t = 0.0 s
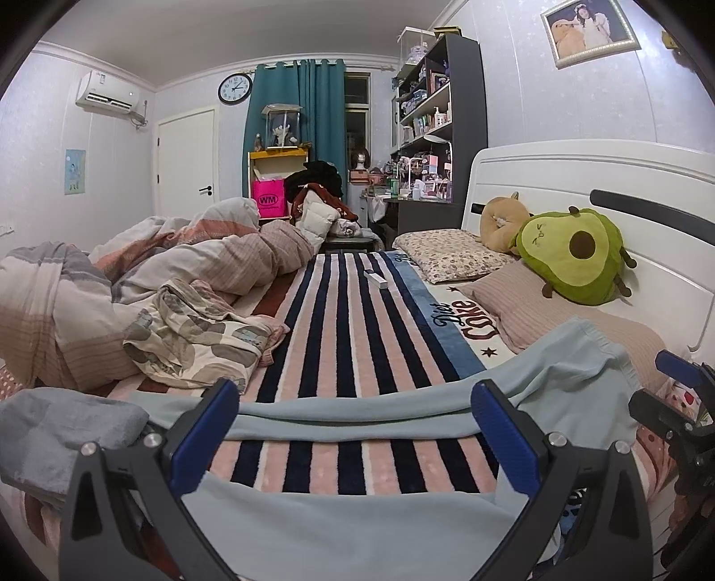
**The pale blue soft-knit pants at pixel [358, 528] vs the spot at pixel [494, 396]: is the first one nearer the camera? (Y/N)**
N

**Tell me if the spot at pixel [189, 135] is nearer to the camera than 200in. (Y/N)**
Y

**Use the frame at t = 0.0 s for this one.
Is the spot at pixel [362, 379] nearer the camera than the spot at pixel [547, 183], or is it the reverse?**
spot at pixel [362, 379]

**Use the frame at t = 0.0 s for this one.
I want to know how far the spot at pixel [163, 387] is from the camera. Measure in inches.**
16.2

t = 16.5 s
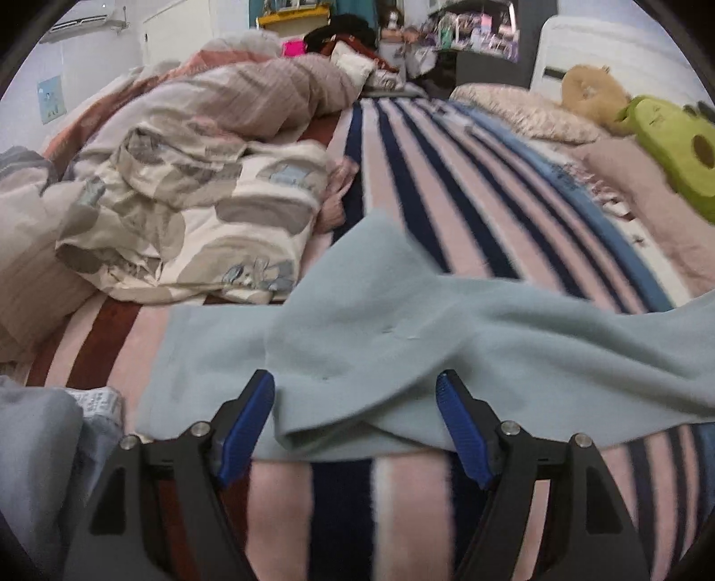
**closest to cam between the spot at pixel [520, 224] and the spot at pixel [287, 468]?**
spot at pixel [287, 468]

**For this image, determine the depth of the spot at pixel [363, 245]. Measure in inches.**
6.0

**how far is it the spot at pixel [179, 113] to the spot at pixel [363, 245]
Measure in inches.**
16.2

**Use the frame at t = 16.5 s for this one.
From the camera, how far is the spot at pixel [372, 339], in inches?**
5.7

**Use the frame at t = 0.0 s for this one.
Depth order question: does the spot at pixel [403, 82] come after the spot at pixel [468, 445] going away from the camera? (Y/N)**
Y

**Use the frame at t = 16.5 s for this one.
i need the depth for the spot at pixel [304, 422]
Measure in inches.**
4.7

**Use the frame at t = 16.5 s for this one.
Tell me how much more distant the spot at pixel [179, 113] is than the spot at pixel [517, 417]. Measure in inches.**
6.5

